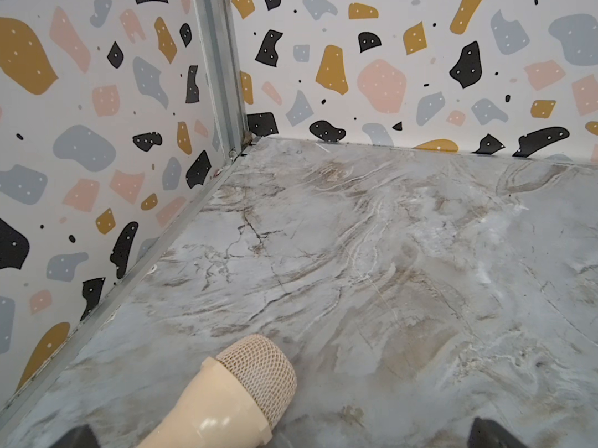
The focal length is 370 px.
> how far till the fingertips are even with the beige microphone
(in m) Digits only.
0.054
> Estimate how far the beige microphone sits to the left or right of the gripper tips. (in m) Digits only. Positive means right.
-0.029
